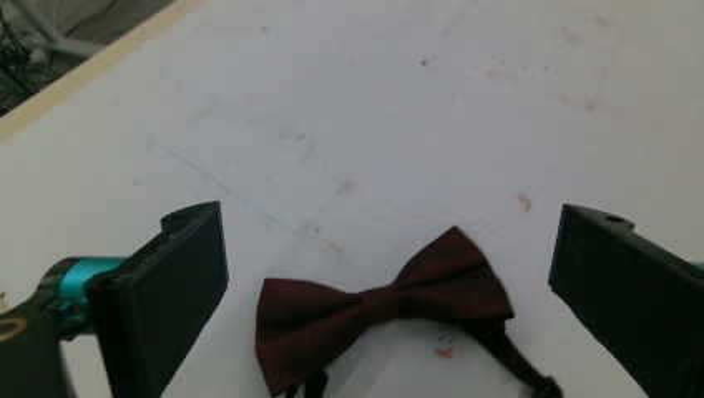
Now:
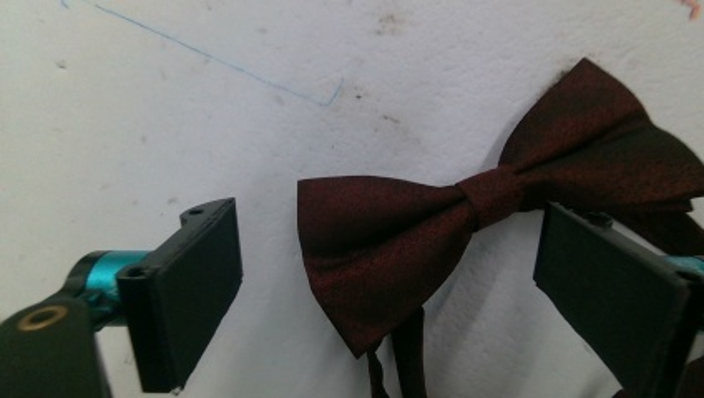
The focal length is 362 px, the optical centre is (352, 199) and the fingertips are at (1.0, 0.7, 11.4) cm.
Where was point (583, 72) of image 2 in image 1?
[452, 234]
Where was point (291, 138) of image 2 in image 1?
[269, 251]
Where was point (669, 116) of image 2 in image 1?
[509, 269]
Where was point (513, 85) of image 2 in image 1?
[416, 236]
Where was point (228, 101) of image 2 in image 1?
[234, 221]
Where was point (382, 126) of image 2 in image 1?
[329, 251]
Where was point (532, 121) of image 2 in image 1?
[414, 259]
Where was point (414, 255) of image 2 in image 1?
[322, 335]
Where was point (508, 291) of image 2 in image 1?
[392, 376]
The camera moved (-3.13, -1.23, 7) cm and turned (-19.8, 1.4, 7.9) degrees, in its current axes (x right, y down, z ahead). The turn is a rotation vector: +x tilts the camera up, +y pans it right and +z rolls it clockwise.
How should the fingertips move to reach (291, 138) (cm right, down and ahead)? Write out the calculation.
In image 1: (269, 251)
Lens distortion: small
Corrected for the turn = (269, 251) rotated by (19.8, -1.4, -7.9) degrees = (258, 137)
Shift in x = 258 - 291 = -33 px
Pixels from centre = 258 - 352 = -94 px
Depth = (focal length × move right - pixels from centre × move ahead) / shift = (362 × (-3.13) - (-94) × 7) / (-33) = (-1133.06 - (-658)) / (-33) = -475.06 / (-33) = 14.4 cm
Right of the camera = (x - centre x) × depth / focal length = (291 - 352) × 14.4 / 362 = -2.4 cm
Down from the camera = (y - centre y) × depth / focal length = (138 - 199) × 14.4 / 362 = -2.4 cm
From the fingertips = (right, down, depth) - fingertips = (-2.4, -2.4, 14.4) - (1.0, 0.7, 11.4) = (-3.4, -3.1, 3.0) cm
If I closed now, would that point be between the fingertips? no
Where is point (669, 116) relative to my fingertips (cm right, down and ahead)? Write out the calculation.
In image 1: (509, 269)
Lens distortion: small
Corrected for the turn = (509, 269) rotated by (19.8, -1.4, -7.9) degrees = (499, 121)
Shift in x = 499 - 669 = -170 px
Pixels from centre = 499 - 352 = 147 px
Depth = (focal length × move right - pixels from centre × move ahead) / shift = (362 × (-3.13) - 147 × 7) / (-170) = (-1133.06 - 1029) / (-170) = -2162.06 / (-170) = 12.7 cm
Right of the camera ≈ 11.3 cm
Down from the camera ≈ -2.9 cm
From the fingertips = (right, down, depth) - fingertips = (11.3, -2.9, 12.7) - (1.0, 0.7, 11.4) = (10.3, -3.6, 1.3) cm
If I closed now, would that point be between the fingertips? no
